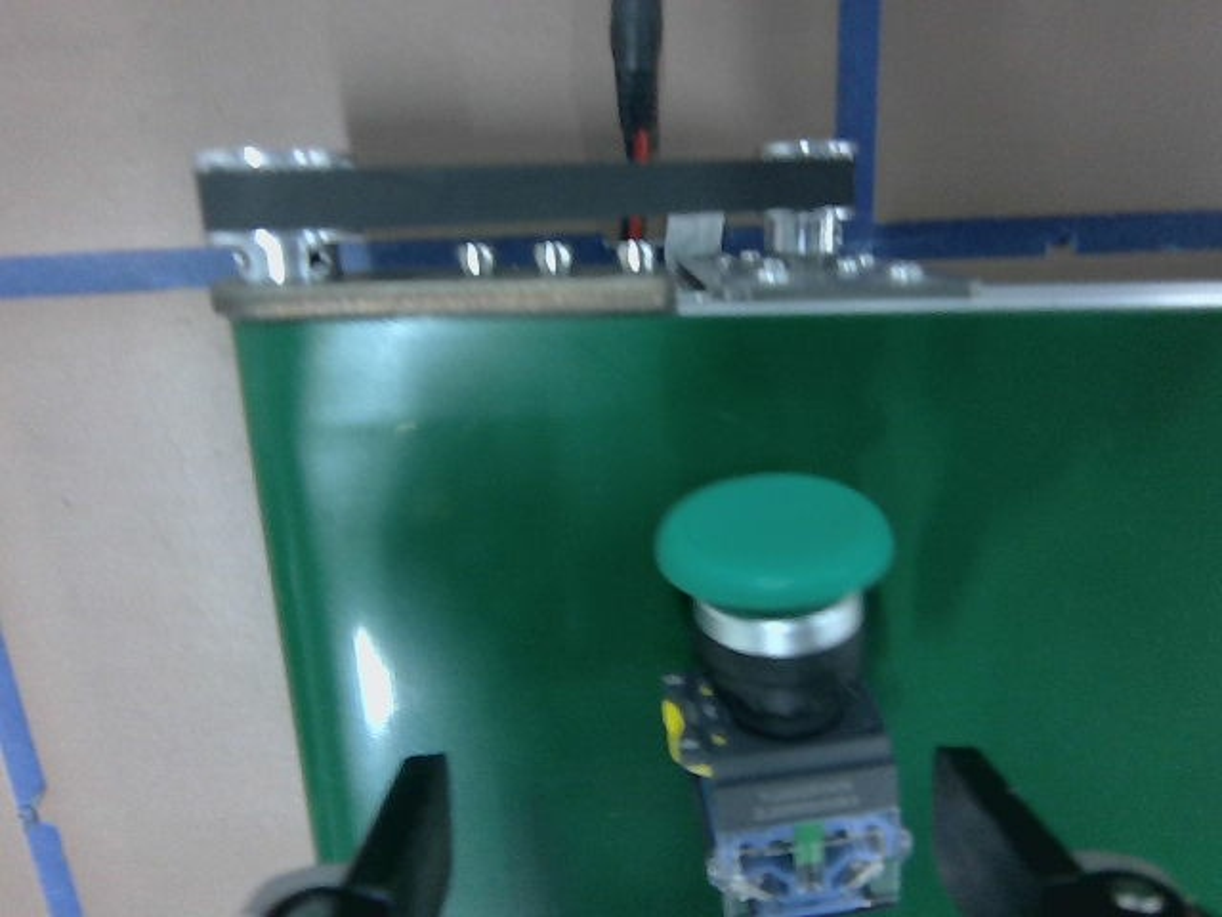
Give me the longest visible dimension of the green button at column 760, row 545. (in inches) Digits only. 1.7
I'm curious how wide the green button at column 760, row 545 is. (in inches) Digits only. 1.0
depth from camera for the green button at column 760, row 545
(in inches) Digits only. 6.1
